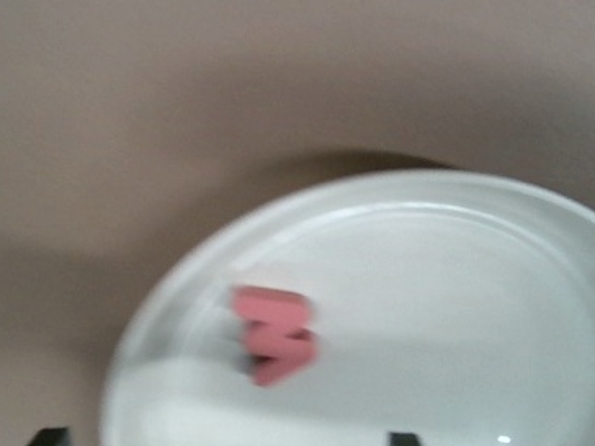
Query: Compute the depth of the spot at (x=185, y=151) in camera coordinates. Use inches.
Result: about 7.8 inches
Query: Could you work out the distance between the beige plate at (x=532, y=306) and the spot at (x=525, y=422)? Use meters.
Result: about 0.050 meters
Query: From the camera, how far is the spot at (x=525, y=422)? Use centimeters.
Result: about 23.5 centimeters
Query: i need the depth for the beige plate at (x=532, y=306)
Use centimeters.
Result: about 21.6 centimeters
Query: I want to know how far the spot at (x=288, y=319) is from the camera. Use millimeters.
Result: about 210 millimeters
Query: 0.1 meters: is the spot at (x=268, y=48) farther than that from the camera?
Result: yes
